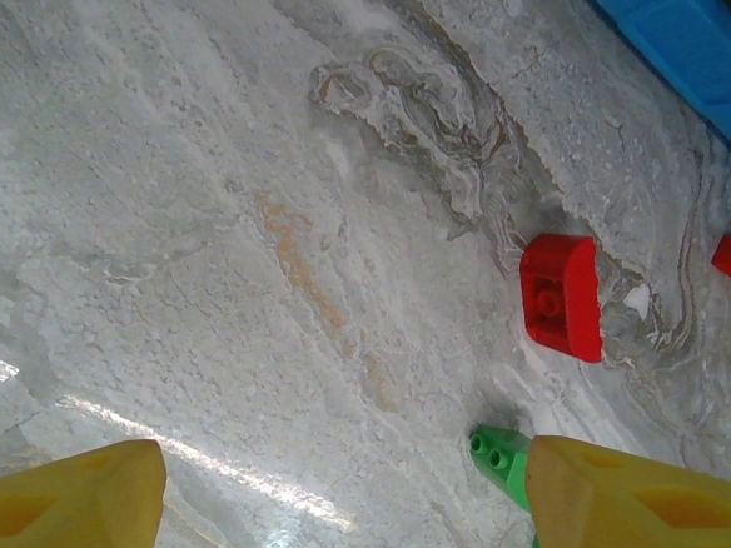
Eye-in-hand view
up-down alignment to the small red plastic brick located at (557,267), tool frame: down 0.9 in
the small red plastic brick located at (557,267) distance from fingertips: 7.0 in
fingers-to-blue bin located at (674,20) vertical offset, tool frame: up 3.3 in
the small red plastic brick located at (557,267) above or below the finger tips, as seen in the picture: above
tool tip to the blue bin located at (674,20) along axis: 6.7 in
